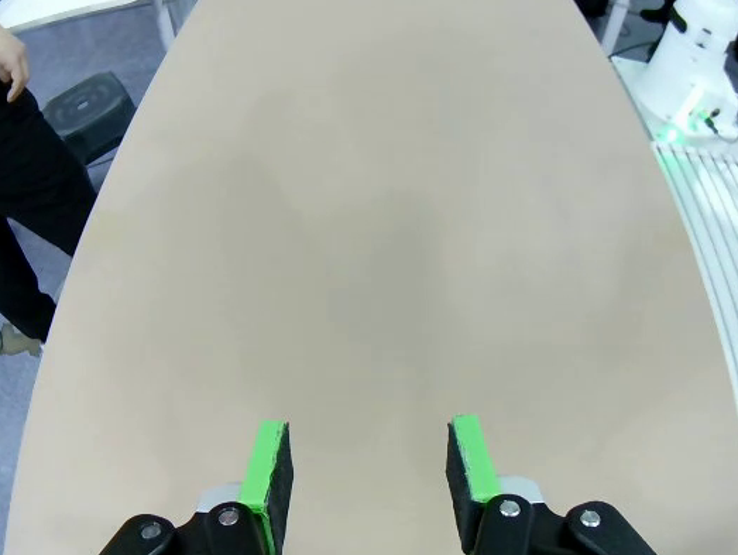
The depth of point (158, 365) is 373 mm.
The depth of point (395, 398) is 361 mm.
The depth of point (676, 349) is 381 mm.
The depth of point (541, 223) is 451 mm.
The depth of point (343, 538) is 307 mm.
